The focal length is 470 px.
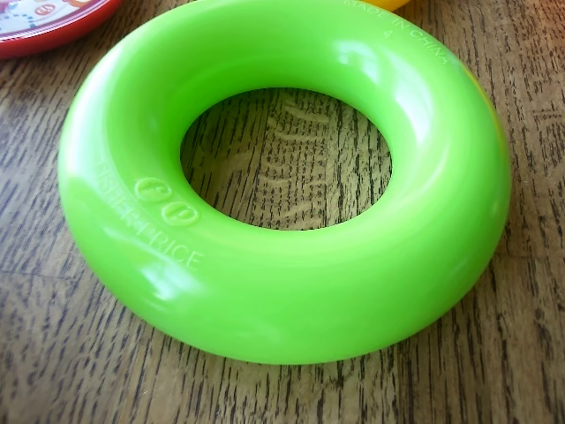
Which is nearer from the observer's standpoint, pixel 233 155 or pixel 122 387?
pixel 122 387

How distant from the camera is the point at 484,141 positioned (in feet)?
0.278

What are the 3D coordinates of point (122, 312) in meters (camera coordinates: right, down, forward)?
(-0.030, 0.022, 0.093)

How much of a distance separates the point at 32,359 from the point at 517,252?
0.319 feet

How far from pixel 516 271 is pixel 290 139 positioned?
59 mm

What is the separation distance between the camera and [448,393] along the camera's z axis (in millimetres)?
79

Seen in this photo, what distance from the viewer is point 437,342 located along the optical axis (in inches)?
3.33

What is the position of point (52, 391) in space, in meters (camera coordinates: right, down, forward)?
(-0.041, 0.035, 0.086)

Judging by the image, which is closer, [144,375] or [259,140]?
[144,375]

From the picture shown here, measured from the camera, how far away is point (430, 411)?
0.254 feet

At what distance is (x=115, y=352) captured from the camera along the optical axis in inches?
3.53

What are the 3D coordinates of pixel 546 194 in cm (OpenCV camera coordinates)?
(6.0, -0.2, 10.4)

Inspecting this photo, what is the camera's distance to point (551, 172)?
108 millimetres

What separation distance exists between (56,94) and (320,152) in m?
0.075

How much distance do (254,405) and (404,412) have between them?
0.083 ft

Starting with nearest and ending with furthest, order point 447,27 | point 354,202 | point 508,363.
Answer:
point 508,363 < point 354,202 < point 447,27

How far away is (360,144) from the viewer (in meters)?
0.117

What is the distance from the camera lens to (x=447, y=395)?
3.10 inches

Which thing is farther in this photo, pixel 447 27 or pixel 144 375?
pixel 447 27

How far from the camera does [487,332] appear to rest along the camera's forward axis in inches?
3.35

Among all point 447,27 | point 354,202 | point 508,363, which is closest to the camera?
point 508,363

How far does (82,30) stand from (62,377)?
96mm

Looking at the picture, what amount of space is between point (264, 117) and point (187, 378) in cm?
6.6
